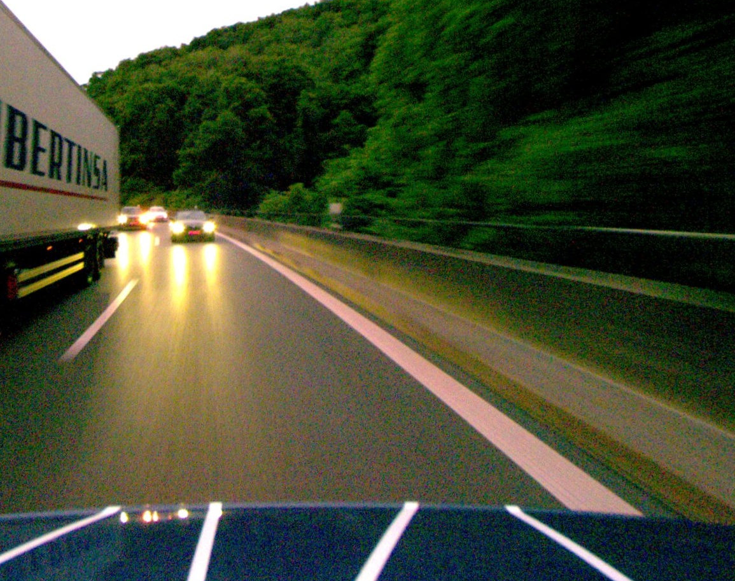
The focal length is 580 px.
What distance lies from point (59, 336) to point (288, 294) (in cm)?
446

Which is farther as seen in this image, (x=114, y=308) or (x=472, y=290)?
(x=114, y=308)

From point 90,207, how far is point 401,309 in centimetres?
633

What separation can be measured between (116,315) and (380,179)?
23199 mm

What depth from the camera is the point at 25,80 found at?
248 inches

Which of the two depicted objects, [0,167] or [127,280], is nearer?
[0,167]

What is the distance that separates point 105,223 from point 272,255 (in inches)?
228

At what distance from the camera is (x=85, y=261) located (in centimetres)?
1028

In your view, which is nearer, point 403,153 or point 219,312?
point 219,312

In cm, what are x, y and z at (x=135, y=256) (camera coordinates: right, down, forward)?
(-783, -105, 1851)

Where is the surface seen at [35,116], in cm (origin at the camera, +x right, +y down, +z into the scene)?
(-436, -226, 672)

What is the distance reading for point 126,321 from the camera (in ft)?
26.8

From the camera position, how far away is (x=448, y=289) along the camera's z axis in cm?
756

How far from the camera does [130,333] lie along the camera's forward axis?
7311 millimetres

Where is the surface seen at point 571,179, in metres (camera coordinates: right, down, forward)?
(2.21, -1.30, 7.29)

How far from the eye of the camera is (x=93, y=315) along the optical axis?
8491 millimetres

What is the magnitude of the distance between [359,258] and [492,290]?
4917 millimetres

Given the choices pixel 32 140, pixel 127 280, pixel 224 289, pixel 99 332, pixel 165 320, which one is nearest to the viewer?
pixel 32 140

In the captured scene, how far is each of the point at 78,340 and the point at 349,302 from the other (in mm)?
4100

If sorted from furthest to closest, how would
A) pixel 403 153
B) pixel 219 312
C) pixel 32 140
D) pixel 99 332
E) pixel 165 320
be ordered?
1. pixel 403 153
2. pixel 219 312
3. pixel 165 320
4. pixel 99 332
5. pixel 32 140

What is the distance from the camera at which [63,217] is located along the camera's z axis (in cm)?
835

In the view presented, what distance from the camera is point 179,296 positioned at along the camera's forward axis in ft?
34.2

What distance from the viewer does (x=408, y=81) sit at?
32.0 metres
